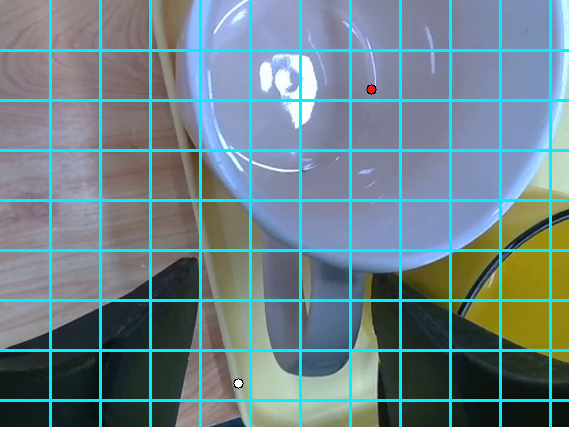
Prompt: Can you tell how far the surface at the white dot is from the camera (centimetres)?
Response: From the viewpoint of this photo, the surface at the white dot is 19 cm away.

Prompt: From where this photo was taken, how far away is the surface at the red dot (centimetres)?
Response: Measured from the camera, the surface at the red dot is 18 cm away.

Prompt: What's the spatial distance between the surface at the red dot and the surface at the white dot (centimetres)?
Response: The segment joining the surface at the red dot and the surface at the white dot has a length of 13 cm.

